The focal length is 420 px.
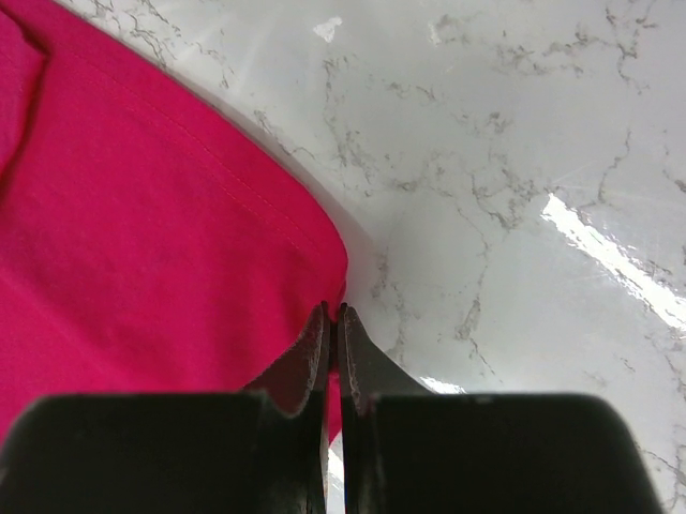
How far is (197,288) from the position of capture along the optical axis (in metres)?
0.172

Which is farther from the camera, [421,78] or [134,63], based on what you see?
[134,63]

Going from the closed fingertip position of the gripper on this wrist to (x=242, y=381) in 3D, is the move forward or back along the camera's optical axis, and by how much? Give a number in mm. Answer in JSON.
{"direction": "forward", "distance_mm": 26}

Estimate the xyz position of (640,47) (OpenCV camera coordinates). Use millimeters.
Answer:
(82, -58, 114)

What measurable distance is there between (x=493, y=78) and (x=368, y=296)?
82 mm

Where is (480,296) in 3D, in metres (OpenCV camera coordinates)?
(0.047, 0.013, 0.141)

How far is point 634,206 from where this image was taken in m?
0.121

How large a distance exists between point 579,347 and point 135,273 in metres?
0.174

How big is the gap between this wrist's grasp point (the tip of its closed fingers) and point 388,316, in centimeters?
1.9

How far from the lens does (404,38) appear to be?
0.133 metres

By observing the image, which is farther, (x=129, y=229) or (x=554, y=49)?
(x=129, y=229)

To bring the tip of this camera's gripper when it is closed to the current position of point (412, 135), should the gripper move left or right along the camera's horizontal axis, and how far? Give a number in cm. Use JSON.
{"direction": "right", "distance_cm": 2.5}

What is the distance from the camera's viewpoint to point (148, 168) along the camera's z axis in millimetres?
169

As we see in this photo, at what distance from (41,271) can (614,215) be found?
0.772ft

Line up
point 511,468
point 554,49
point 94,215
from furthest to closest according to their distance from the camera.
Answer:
point 94,215 → point 554,49 → point 511,468

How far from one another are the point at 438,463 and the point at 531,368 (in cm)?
12.5

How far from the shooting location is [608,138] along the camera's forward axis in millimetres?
120

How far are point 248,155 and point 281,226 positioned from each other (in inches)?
1.13

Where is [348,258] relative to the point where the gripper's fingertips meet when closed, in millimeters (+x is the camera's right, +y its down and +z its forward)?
(5, -21, 4)

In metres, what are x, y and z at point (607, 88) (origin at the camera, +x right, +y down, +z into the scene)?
(0.076, -0.049, 0.118)

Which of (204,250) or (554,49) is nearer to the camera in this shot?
(554,49)

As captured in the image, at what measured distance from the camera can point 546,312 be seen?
13.5 centimetres

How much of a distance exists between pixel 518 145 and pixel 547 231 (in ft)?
0.093

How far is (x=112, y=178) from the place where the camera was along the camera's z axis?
17.6 cm

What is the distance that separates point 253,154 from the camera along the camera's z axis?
0.506 ft

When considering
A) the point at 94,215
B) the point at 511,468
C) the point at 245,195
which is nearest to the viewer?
the point at 511,468

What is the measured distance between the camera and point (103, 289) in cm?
18.8
